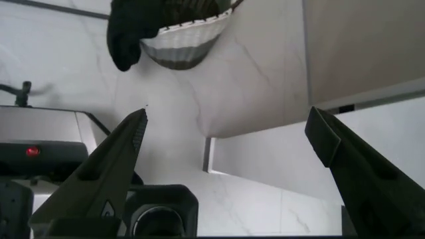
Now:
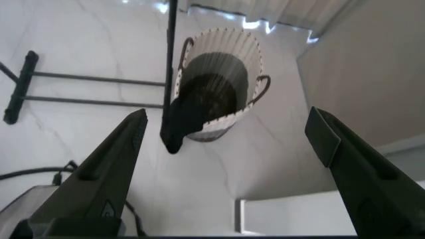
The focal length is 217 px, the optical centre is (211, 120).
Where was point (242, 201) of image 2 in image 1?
[213, 139]
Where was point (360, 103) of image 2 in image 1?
[368, 36]
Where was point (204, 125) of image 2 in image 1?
[162, 29]
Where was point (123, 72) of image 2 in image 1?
out of view
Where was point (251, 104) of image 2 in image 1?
[229, 10]
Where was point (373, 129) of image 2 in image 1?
[377, 68]
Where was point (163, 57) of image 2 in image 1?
out of view
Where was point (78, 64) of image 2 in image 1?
out of view
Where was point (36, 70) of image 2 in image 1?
out of view
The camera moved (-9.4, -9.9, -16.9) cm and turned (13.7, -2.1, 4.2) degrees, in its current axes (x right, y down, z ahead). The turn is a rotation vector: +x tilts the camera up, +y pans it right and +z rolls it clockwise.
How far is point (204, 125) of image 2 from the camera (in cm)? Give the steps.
In image 1: (162, 29)
Lens distortion: small
With the camera's turn undone = (162, 29) rotated by (-13.7, 2.1, -4.2) degrees = (169, 89)
Shift in y = 89 - 125 = -36 px
Pixels from centre = 89 - 120 = -31 px
Depth = (focal length · move down - pixels from centre · move ahead) / shift = (217 · (-9.9) - (-31) · (-16.9)) / (-36) = (-2148.3 - 523.9) / (-36) = -2672.2 / (-36) = 74.2 cm
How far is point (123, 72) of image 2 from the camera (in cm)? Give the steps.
In image 1: out of view, so can't triangulate
Depth ≈ 123.9 cm
